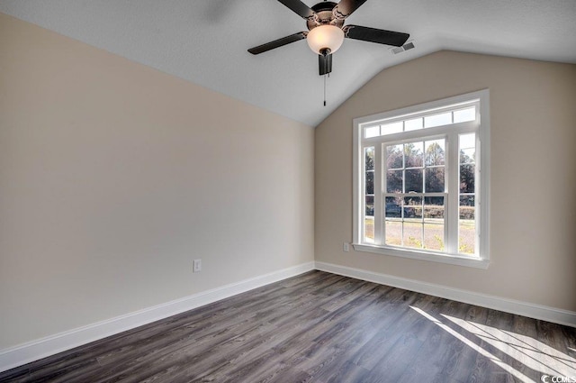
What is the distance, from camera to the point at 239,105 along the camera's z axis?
3.34 m

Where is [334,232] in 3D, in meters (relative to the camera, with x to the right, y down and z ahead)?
(0.72, 0.64, 4.21)

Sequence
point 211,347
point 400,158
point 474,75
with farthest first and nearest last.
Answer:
point 400,158 → point 474,75 → point 211,347

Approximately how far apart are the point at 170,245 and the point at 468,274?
320cm

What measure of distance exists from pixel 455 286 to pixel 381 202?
1.31 m

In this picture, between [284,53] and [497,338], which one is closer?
[497,338]

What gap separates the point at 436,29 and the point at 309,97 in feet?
5.26

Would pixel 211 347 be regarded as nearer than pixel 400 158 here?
Yes

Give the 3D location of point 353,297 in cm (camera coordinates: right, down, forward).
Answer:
(76, 124, 316)

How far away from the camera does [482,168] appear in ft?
9.59

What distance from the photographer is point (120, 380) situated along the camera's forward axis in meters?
1.73

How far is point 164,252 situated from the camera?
2635mm

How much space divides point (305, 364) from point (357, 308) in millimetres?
1124

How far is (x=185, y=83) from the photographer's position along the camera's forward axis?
2828 mm

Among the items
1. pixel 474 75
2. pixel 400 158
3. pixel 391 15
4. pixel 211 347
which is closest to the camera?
pixel 211 347

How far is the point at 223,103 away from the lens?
10.4 ft

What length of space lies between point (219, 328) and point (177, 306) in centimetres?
58

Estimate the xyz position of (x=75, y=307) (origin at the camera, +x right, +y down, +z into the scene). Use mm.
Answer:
(-1655, 903, 2109)

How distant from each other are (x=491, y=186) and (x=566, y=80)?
44.3 inches

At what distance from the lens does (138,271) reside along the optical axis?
246cm

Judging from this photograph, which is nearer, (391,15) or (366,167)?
(391,15)

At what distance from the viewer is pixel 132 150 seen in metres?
2.44

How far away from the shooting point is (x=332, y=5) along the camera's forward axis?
171 cm
